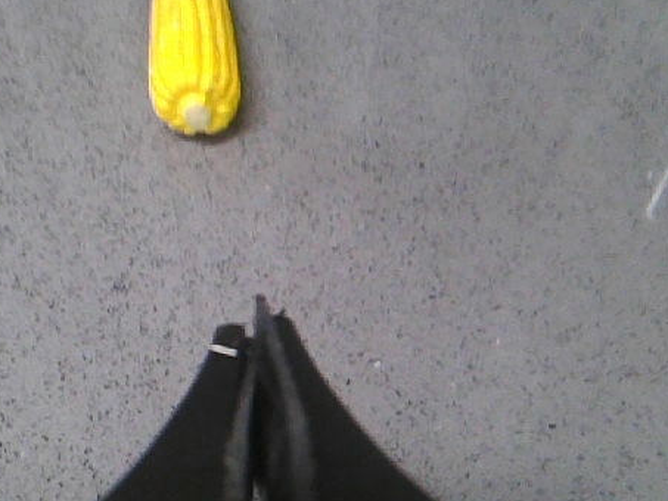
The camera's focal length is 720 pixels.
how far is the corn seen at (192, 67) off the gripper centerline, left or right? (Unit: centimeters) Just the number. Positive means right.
-3.2
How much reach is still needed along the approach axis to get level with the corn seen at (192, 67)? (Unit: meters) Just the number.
0.277
